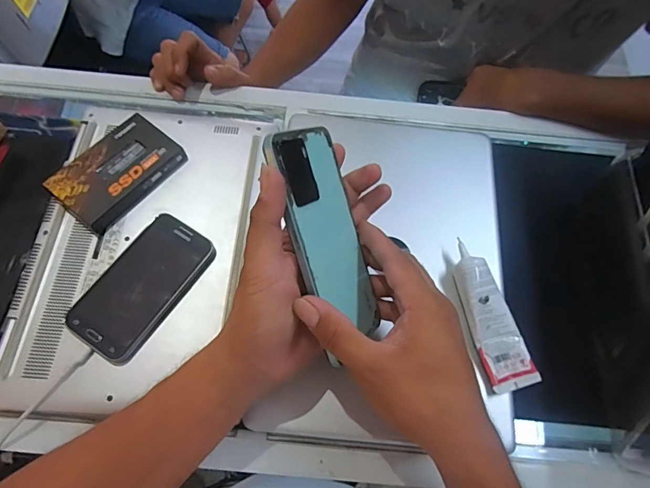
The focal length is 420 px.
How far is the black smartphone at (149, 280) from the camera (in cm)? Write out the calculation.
Edges: (191, 228), (90, 347)
Physical size across the view ~ 14.1 cm
Size in pixels = sqrt((191 - 90)**2 + (347 - 228)**2) = 156 px
Distance from the camera = focal length * physical size / size in pixels = 420 * 14.1 / 156 = 38.0 cm
